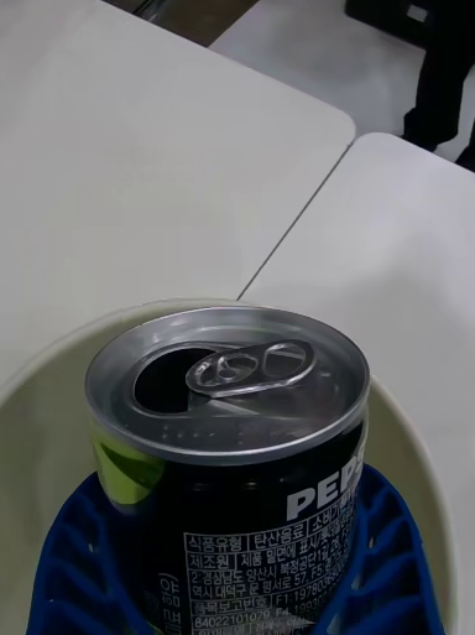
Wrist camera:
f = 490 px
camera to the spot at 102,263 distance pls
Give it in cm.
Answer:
Its depth is about 50.2 cm.
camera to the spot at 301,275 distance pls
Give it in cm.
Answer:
Its depth is about 50.4 cm.
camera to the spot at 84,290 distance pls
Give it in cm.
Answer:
Its depth is about 48.7 cm.
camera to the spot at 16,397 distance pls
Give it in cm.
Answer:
Its depth is about 21.2 cm.
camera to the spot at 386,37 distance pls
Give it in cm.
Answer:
Its depth is about 214.2 cm.
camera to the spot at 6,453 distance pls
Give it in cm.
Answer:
Its depth is about 21.8 cm.
